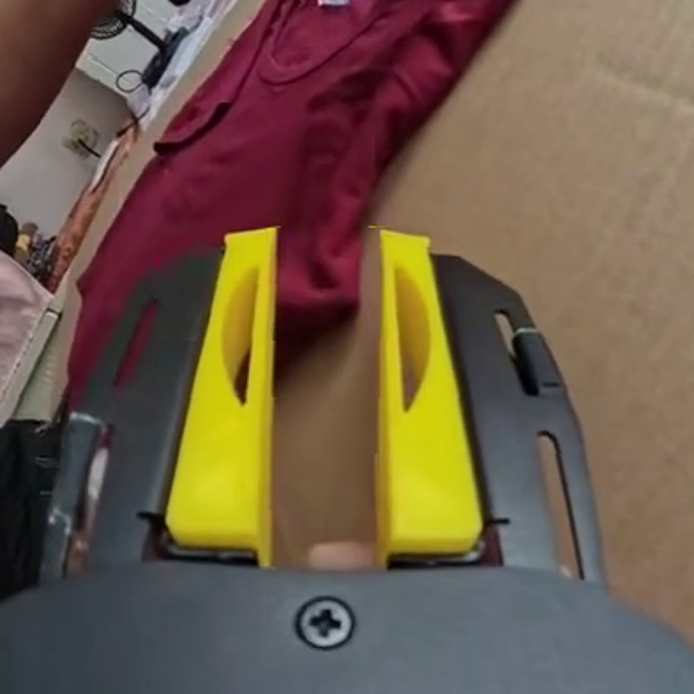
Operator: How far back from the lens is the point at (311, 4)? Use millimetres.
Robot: 1343 millimeters.
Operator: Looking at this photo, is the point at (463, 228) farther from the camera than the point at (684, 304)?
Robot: Yes.
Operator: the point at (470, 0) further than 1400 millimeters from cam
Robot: No.
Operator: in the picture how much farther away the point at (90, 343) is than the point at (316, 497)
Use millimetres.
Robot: 1094 millimeters.
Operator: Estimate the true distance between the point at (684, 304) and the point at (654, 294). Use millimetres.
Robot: 34 millimeters.
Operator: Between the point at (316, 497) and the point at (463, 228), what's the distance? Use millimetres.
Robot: 441 millimeters.
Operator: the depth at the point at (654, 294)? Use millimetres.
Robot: 444 millimeters.
